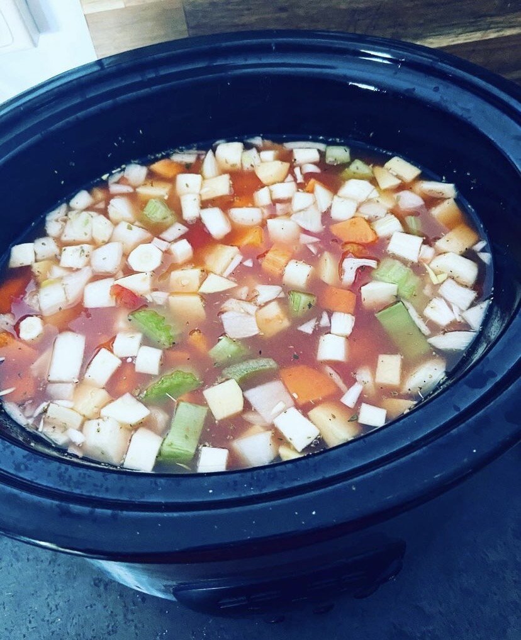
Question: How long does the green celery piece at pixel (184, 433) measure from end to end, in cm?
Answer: approximately 2.9 centimetres

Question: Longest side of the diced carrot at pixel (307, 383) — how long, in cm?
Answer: approximately 2.8 centimetres

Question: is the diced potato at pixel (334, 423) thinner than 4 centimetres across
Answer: yep

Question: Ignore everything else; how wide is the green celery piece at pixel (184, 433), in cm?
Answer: approximately 1.4 centimetres

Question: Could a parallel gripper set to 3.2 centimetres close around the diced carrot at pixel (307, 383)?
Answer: yep

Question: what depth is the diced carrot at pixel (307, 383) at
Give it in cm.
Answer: approximately 42.0 centimetres

